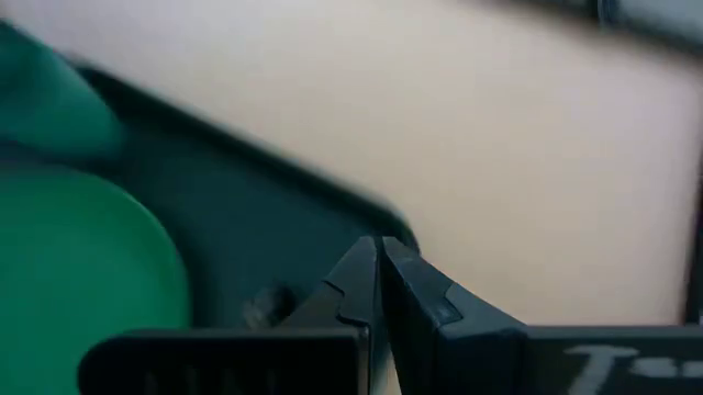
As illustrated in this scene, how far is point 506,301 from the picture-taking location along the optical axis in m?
0.319

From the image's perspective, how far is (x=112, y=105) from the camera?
36.9 centimetres

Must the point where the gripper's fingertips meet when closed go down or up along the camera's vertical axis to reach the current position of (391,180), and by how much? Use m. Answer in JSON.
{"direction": "up", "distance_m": 0.035}

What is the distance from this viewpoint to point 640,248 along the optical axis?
13.24 inches

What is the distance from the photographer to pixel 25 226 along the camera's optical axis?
32.1 centimetres

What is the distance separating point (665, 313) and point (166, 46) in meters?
0.565

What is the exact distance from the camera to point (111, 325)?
300 mm

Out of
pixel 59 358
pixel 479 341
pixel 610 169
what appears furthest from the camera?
pixel 610 169

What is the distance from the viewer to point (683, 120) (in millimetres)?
379

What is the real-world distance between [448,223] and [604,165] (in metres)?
0.178

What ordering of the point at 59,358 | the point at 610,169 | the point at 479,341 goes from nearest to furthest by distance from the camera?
the point at 479,341 → the point at 59,358 → the point at 610,169

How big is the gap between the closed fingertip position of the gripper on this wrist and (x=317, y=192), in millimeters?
239

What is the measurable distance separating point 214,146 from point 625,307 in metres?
0.415

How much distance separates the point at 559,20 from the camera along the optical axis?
414 mm

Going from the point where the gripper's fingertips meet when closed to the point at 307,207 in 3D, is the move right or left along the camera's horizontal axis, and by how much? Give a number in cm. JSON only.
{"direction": "left", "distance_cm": 5.1}

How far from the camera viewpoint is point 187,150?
13.91 inches

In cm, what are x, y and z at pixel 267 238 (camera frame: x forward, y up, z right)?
(32.5, -3.8, -7.5)

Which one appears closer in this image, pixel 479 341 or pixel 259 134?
pixel 479 341

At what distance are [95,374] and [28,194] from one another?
398 millimetres

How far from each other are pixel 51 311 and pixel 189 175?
0.530 feet

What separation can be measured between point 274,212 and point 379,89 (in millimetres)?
173

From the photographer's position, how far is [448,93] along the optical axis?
38.3 cm

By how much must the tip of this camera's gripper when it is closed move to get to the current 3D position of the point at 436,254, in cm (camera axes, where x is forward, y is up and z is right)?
(22.1, -3.4, 7.0)

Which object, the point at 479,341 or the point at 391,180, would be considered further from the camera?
the point at 391,180

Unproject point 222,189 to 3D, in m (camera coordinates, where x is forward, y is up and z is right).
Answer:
(0.340, 0.008, -0.121)

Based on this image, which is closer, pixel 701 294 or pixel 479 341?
pixel 479 341

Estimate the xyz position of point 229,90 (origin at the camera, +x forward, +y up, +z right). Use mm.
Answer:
(378, 114, -128)
